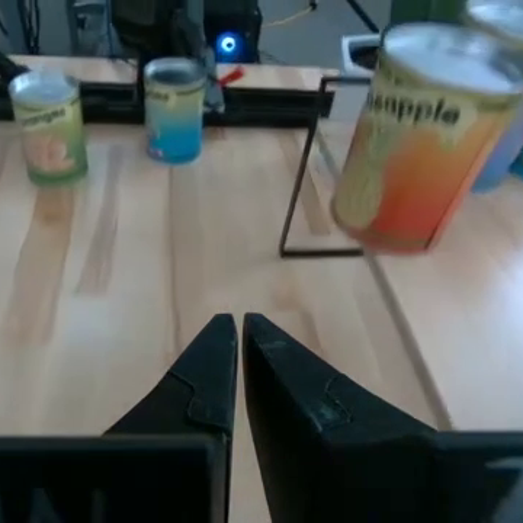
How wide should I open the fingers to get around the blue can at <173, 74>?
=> about 6.2 centimeters
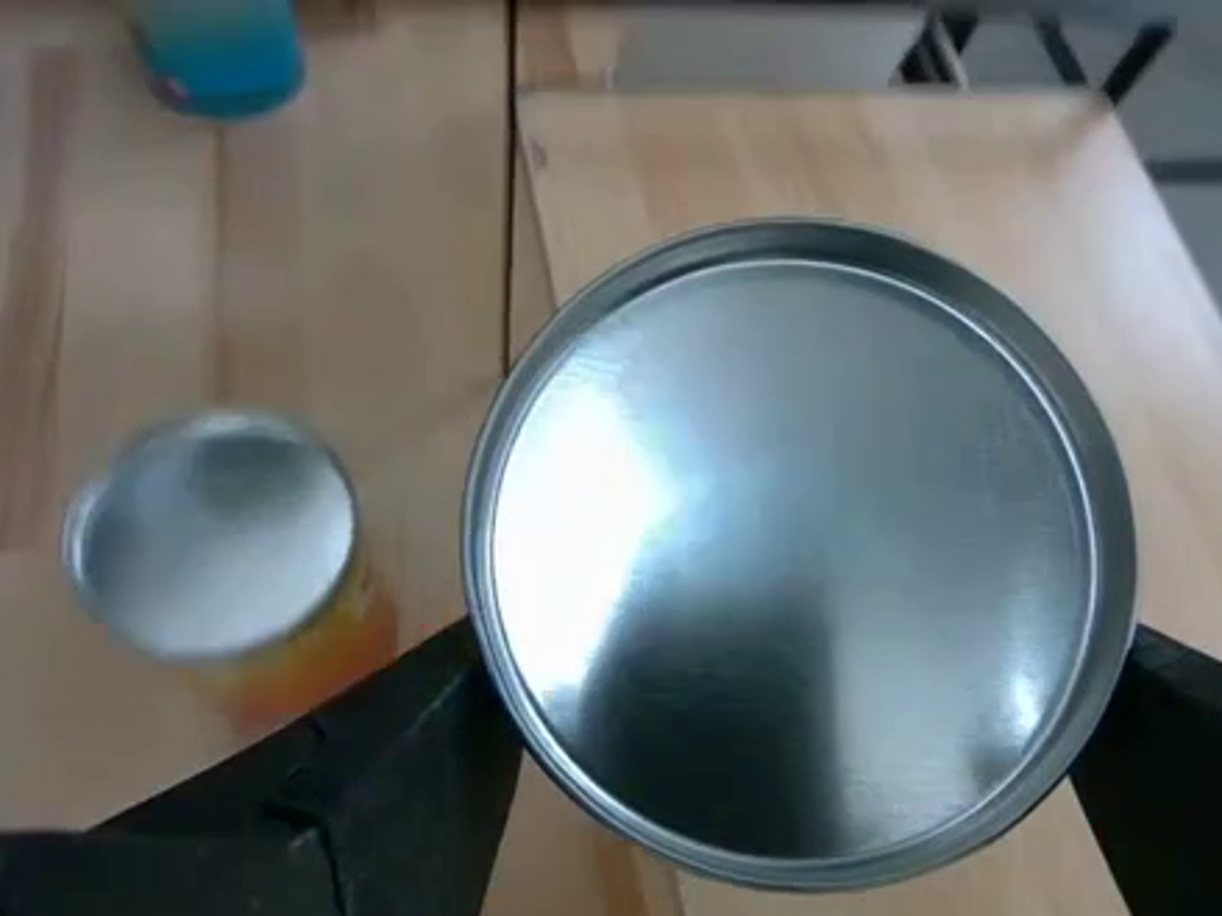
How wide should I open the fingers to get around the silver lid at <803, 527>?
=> about 6.5 centimeters
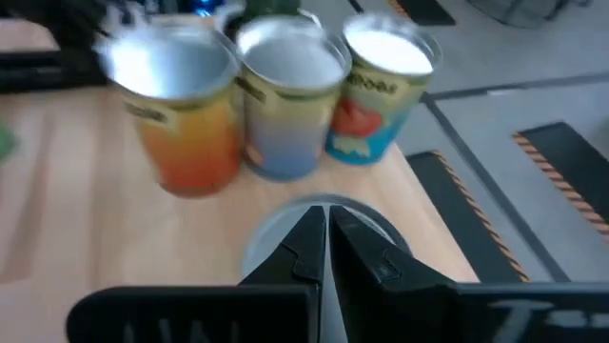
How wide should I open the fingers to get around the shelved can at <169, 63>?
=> about 6.0 centimeters
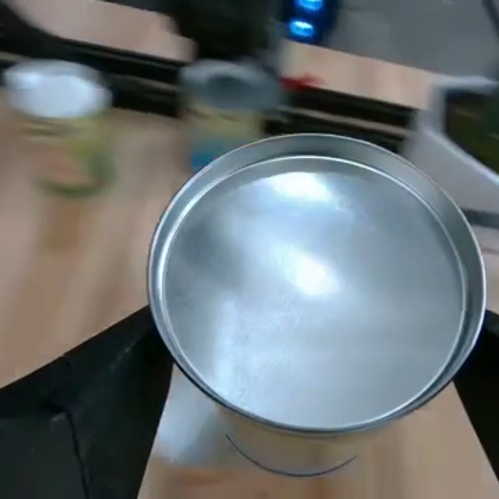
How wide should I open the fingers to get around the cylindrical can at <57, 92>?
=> about 6.4 centimeters
